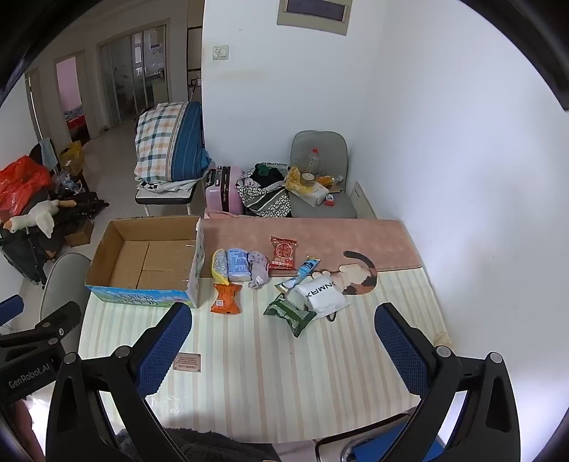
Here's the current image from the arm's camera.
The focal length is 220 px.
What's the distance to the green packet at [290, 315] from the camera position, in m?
About 0.524 meters from the camera.
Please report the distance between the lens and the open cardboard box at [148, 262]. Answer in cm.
The camera is 61.2 centimeters from the open cardboard box at [148, 262].
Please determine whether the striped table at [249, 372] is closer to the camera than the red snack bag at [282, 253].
yes
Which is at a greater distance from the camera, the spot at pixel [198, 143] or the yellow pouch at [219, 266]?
The spot at pixel [198, 143] is further.
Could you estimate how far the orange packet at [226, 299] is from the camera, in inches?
21.3 inches, roughly.
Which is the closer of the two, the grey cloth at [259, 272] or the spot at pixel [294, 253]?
the grey cloth at [259, 272]
